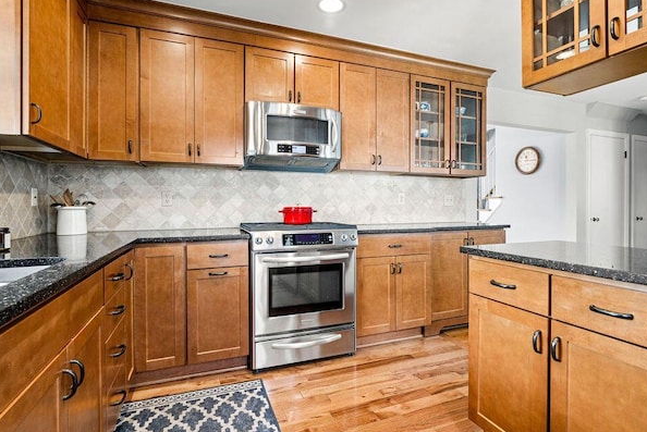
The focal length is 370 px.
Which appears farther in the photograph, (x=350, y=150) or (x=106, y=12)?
(x=350, y=150)

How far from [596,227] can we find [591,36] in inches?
169

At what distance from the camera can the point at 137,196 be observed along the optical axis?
278 cm

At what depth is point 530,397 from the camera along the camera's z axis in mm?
1430

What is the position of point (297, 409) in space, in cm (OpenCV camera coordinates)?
(-14, 106, 202)

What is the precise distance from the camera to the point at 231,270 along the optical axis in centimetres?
242

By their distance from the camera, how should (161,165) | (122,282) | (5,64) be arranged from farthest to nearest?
(161,165) > (122,282) > (5,64)

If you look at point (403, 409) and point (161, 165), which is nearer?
point (403, 409)

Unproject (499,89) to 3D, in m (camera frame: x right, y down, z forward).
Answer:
(1.99, -1.43, 4.10)

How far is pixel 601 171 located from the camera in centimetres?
483

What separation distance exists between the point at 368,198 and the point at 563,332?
234 centimetres

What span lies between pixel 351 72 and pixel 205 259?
75.4 inches

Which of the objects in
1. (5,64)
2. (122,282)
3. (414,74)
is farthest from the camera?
(414,74)

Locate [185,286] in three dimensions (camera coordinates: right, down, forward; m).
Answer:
(-0.87, 0.44, 2.33)

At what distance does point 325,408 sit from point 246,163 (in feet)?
5.77

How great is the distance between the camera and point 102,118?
7.96ft

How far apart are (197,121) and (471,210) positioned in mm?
2946

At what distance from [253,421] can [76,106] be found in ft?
6.59

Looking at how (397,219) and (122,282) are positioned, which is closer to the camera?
(122,282)

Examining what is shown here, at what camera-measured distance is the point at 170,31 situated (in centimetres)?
254

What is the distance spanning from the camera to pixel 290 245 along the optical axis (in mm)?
2489

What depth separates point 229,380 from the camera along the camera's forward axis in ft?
7.79

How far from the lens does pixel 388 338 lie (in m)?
3.00
